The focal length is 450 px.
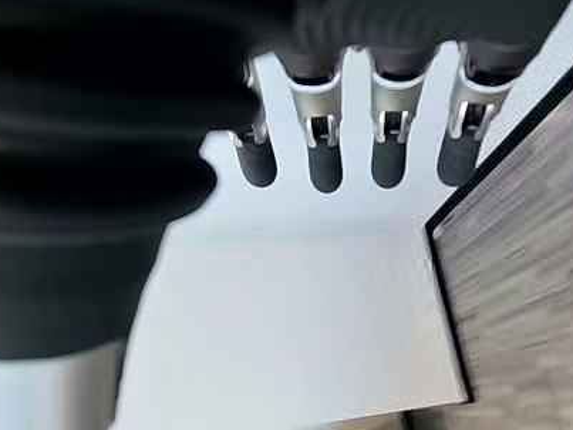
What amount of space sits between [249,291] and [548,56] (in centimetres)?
91.0

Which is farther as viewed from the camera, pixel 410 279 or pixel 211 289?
pixel 410 279

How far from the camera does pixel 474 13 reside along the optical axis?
0.08 meters

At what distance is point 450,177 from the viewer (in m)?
0.16

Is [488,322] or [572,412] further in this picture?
[488,322]

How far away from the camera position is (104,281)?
8.0 centimetres

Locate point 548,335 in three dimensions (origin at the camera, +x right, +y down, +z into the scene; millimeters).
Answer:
(612, 280, 988)

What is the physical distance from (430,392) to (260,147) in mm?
1326

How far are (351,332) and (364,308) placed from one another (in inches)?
3.38

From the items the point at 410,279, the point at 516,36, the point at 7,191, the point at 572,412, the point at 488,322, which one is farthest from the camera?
the point at 410,279

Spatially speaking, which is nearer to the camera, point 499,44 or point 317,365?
point 499,44

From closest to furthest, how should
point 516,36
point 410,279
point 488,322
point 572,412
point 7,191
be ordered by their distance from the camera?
point 7,191
point 516,36
point 572,412
point 488,322
point 410,279

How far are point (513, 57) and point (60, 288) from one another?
0.10 meters

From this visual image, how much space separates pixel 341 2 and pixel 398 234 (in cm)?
141.4

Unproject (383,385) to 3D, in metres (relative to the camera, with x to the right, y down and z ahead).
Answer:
(0.284, 0.500, 1.262)

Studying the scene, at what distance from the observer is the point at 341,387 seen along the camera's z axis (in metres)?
1.24

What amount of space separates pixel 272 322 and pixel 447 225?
62.2 cm

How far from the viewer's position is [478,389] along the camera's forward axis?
1249 millimetres

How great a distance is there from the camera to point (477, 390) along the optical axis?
1.26 meters

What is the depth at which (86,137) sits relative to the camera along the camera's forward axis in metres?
0.06

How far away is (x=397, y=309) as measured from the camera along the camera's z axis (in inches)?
53.07

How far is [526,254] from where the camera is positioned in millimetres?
1048

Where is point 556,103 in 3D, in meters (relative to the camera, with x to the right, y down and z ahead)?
(0.583, -0.240, 0.957)
